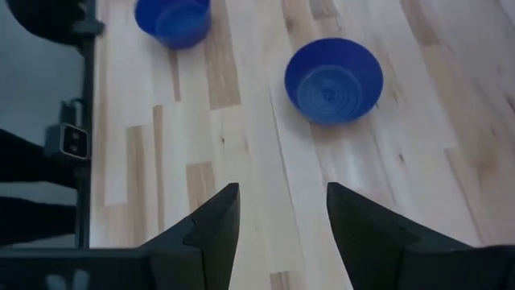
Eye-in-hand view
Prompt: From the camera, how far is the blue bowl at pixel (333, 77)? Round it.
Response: Its depth is about 14in.

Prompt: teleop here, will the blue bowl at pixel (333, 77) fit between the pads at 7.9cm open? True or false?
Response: false

